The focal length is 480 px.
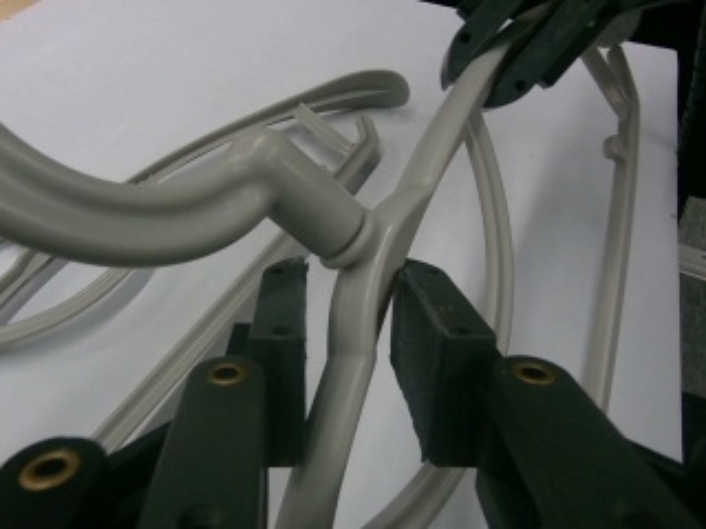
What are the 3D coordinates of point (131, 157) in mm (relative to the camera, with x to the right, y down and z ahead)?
(-133, -64, 275)

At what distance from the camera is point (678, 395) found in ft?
0.709

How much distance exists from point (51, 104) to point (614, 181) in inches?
14.25

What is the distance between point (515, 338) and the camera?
0.225 meters

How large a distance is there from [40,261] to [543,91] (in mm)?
344

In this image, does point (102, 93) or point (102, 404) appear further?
point (102, 93)

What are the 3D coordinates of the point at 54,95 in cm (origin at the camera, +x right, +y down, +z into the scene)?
(-20.2, -11.5, 30.6)

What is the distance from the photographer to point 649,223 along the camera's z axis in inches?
11.12

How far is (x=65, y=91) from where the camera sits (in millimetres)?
310

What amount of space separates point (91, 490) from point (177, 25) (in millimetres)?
410

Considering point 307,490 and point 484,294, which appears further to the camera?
point 484,294

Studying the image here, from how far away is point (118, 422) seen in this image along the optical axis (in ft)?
0.577

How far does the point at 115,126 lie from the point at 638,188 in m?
0.324

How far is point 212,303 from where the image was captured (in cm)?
21.8

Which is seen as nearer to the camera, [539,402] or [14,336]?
[539,402]

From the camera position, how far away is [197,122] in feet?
0.989

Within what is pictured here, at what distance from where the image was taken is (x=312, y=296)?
0.752 ft
